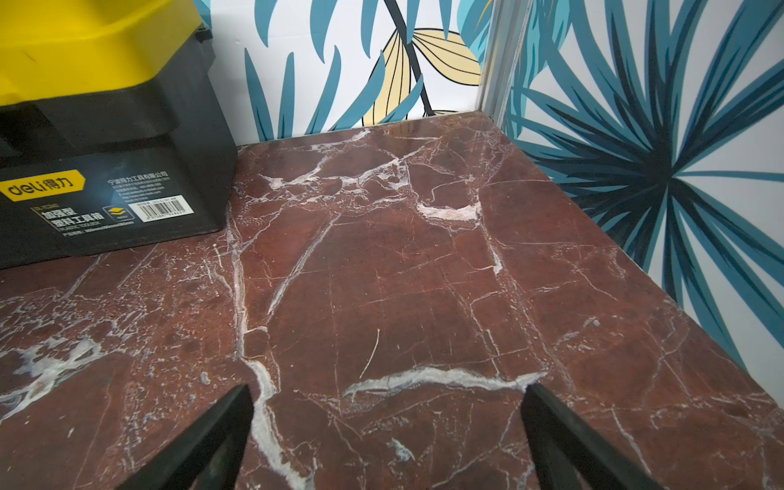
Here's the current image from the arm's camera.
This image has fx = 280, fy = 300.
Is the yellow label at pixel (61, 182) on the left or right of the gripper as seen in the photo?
left
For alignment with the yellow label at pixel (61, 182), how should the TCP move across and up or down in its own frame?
24 cm to the left, 3 cm up
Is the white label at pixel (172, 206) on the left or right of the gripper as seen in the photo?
left
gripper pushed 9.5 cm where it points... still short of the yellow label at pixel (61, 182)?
yes
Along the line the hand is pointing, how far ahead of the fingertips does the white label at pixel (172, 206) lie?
16 cm
